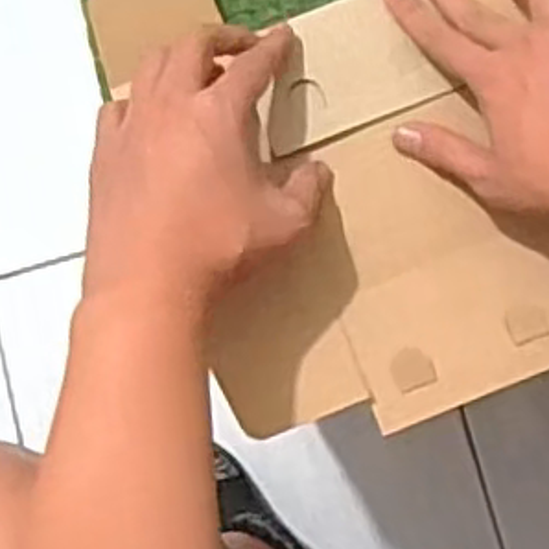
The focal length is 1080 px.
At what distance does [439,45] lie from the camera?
579 mm

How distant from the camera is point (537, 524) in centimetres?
99.1

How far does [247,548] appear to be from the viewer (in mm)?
840

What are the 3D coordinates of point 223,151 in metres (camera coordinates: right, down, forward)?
(-0.024, -0.058, 0.503)

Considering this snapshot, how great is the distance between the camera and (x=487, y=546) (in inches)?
39.31

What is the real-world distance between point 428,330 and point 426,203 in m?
0.070

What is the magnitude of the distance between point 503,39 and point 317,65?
0.367 ft

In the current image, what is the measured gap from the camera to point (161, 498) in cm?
41.7

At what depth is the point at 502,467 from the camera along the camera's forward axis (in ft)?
3.288

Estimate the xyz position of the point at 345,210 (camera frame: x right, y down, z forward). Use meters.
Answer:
(0.040, -0.036, 0.600)

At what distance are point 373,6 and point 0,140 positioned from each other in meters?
0.611

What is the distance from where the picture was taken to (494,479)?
1002 millimetres

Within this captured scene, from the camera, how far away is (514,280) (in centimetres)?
58.1

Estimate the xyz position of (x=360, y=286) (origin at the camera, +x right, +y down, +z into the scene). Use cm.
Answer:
(4.7, 0.6, 59.5)

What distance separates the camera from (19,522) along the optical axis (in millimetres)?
446

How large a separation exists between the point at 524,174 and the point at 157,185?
177 millimetres

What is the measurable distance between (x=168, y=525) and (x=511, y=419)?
0.643m
